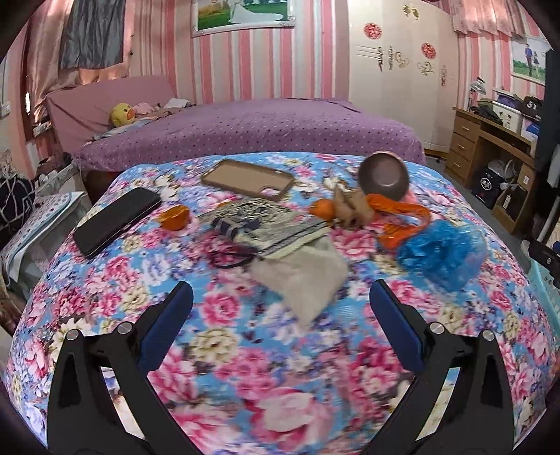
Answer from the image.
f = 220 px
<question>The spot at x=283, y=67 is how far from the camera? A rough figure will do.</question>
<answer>Seen from the camera, the spot at x=283, y=67 lies at a depth of 221 centimeters.</answer>
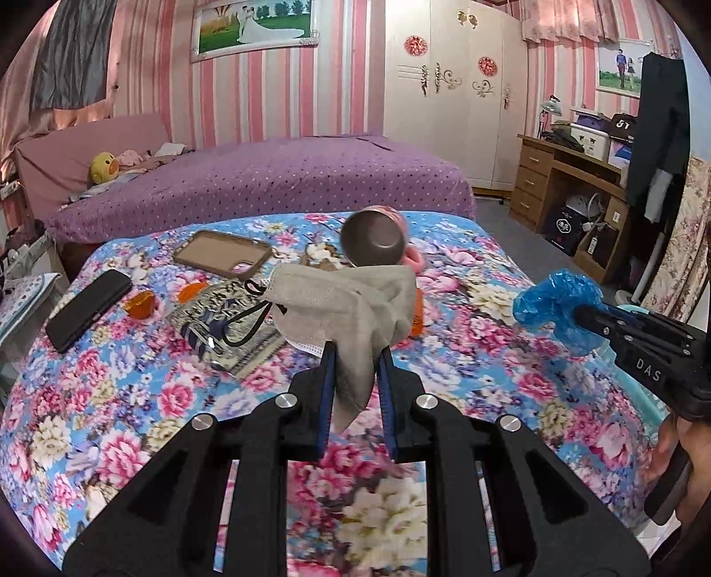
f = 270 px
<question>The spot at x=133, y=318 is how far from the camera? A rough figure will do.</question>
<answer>Seen from the camera, the spot at x=133, y=318 lies at a depth of 24 centimeters.</answer>
